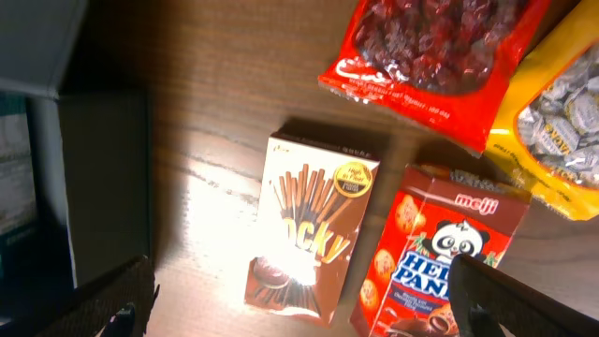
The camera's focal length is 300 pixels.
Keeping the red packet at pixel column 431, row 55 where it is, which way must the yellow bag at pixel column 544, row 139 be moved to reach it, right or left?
left
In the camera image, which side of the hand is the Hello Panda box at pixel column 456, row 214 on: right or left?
right
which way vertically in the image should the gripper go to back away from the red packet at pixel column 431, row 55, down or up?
down
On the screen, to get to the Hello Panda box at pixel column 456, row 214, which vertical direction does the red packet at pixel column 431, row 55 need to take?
down
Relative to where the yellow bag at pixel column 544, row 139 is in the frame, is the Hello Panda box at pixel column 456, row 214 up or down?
down
